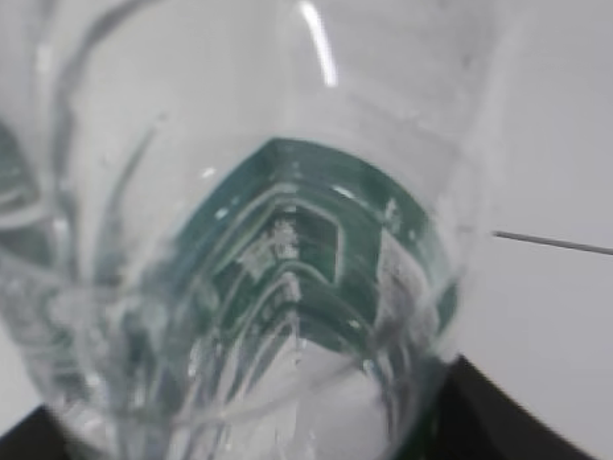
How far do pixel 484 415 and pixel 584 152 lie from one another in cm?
27.6

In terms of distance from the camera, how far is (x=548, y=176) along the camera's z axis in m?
0.334

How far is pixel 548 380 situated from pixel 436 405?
0.815ft

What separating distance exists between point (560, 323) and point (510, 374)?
0.114ft

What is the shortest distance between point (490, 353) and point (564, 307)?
4.2 cm

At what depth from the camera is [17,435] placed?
81 mm

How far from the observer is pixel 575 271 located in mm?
323

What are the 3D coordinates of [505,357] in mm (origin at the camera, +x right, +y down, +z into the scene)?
(97, 63, 324)

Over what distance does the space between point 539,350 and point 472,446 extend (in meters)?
0.260

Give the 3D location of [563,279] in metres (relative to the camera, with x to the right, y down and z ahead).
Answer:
(0.125, 0.024, 0.324)

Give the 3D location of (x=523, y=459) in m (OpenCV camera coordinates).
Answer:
(0.025, 0.027, 0.077)

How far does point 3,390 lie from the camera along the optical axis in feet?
1.135

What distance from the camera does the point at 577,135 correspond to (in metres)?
0.331

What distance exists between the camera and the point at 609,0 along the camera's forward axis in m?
0.340

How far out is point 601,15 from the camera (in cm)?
33.9

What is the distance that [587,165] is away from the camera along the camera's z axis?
1.077 ft

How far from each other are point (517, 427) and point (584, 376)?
0.254 m

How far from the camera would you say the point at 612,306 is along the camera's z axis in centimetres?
31.4
